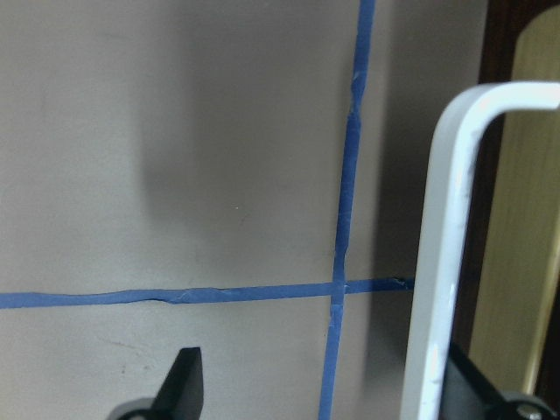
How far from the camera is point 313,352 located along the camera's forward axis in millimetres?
304

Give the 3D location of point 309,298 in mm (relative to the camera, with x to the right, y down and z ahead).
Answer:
(19, 63, 291)

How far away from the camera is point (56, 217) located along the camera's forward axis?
23.8cm

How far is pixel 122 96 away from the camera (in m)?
0.230

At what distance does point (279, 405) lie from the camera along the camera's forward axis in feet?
1.013

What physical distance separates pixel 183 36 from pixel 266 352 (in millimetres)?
216

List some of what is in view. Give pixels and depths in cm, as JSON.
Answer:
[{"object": "white bent bar", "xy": [437, 263], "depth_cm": 15.3}]

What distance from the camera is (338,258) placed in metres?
0.289

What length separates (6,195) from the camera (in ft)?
0.751

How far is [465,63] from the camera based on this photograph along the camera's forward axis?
0.274 meters

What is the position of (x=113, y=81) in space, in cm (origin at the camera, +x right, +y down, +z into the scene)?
(-9.5, -7.3, 22.7)

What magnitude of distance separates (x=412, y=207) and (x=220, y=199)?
138 mm

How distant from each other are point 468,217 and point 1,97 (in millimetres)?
248

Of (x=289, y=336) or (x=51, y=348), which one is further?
(x=289, y=336)

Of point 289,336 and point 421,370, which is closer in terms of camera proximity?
point 421,370

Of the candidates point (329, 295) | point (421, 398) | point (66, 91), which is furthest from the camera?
point (329, 295)

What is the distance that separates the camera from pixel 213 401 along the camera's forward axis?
29.4 cm

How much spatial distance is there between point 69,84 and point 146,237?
0.318 ft
